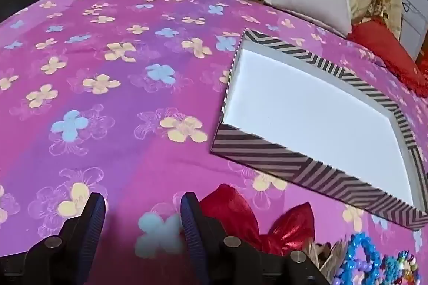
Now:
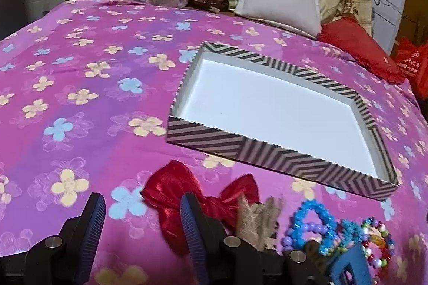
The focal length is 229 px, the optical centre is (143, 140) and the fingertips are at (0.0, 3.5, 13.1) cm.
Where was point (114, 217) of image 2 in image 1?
[142, 255]
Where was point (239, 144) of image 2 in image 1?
[300, 165]
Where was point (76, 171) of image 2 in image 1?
[92, 187]
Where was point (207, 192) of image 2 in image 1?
[261, 226]
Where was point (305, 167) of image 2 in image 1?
[360, 196]
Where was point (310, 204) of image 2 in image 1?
[360, 238]
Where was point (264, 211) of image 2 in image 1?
[324, 252]
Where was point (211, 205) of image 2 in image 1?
[267, 244]
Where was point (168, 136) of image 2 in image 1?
[214, 145]
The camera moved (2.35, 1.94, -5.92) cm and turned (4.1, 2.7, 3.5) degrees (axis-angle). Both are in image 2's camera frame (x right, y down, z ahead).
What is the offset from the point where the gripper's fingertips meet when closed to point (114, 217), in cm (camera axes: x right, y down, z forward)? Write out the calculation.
Same point in image 1: (142, 255)
Lens distortion: too large to triangulate
Estimated depth ≈ 19.4 cm
Right of the camera ≈ -2.6 cm
Down from the camera ≈ 6.8 cm
From the fingertips = (right, down, depth) - fingertips = (-2.6, 6.8, 19.4) - (0.0, 3.5, 13.1) = (-2.6, 3.3, 6.3) cm
Between the fingers? no
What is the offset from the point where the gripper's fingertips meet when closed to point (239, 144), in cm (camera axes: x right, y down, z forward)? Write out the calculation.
Same point in image 1: (300, 165)
Lens distortion: too large to triangulate
Estimated depth ≈ 21.2 cm
Right of the camera ≈ 9.5 cm
Down from the camera ≈ 0.4 cm
From the fingertips = (right, down, depth) - fingertips = (9.5, 0.4, 21.2) - (0.0, 3.5, 13.1) = (9.5, -3.1, 8.1) cm
Between the fingers? no
